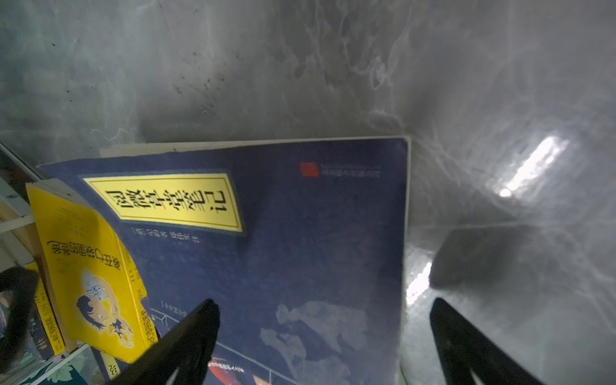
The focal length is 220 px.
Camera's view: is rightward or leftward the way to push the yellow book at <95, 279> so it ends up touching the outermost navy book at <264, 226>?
Rightward
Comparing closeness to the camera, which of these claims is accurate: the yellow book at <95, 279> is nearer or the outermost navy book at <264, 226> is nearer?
The outermost navy book is nearer
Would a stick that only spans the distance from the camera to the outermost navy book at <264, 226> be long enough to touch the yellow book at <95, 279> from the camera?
No
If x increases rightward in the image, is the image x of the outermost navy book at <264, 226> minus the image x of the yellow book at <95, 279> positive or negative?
Positive
